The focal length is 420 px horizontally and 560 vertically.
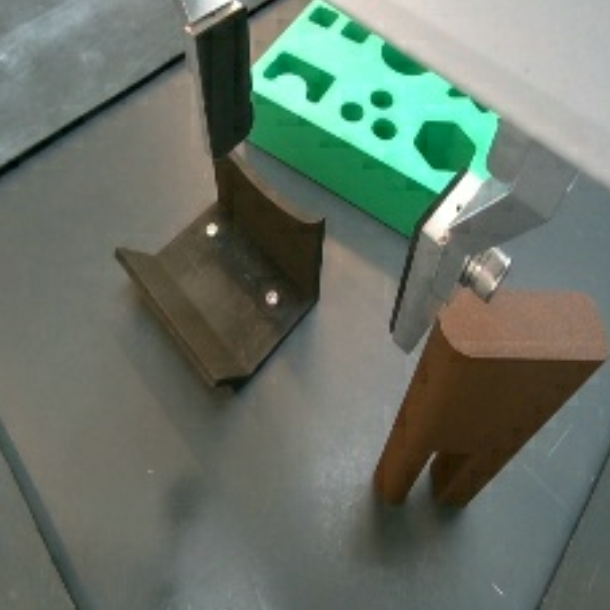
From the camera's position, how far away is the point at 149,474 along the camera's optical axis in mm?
282

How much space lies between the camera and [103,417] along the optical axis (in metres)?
0.30

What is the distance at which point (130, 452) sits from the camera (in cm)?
28.7

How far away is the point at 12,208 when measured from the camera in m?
0.38

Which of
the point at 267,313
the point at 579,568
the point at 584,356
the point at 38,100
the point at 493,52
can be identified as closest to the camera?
the point at 493,52

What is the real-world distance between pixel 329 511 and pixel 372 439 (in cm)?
4.9

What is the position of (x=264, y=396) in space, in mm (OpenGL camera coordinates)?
(-30, -50, -309)

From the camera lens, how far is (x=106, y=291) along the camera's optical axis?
1.121ft

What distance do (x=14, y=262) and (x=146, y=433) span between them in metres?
0.18

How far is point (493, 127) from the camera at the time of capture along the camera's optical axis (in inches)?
14.53

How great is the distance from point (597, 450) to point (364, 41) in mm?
352

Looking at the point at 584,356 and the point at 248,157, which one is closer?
the point at 584,356

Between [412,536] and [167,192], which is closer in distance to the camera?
[412,536]

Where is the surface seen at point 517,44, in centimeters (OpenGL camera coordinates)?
(3.4, 3.1, -6.7)

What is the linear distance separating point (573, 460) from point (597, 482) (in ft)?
0.05

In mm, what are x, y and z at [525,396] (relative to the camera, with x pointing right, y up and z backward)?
(91, -28, -176)

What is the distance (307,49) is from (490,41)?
377 mm

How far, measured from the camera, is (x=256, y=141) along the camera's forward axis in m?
0.42

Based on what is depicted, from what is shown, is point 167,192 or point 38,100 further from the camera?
point 38,100

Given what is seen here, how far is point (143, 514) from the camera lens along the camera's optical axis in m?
0.27

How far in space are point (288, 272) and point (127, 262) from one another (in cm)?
12.5

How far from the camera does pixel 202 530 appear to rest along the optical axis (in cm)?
26.9

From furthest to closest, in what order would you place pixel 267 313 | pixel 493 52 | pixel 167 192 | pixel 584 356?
pixel 167 192 > pixel 267 313 > pixel 584 356 > pixel 493 52
